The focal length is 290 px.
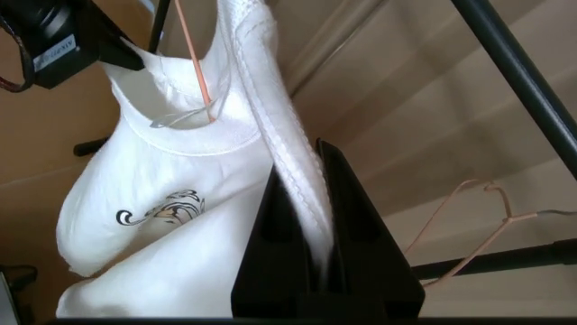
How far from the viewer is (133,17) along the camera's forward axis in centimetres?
139.5
